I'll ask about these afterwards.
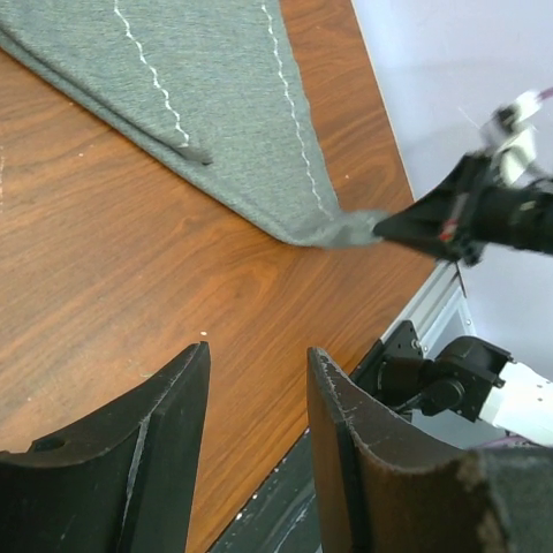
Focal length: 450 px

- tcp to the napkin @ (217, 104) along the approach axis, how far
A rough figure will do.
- 327mm
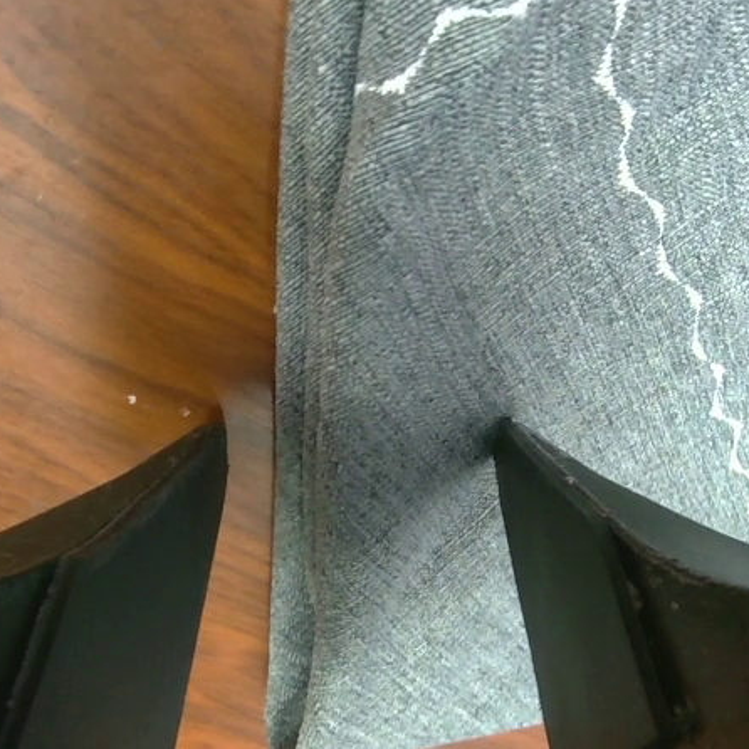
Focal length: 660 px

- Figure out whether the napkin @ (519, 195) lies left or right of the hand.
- right
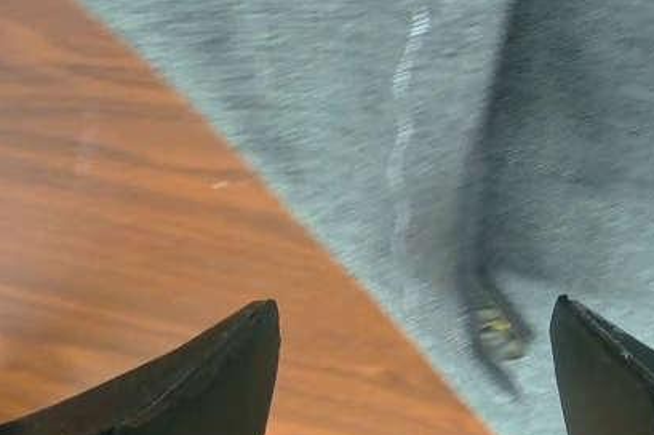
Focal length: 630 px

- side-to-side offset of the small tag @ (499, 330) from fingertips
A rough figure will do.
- 28mm to the right
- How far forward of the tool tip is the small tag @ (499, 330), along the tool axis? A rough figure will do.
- 29mm
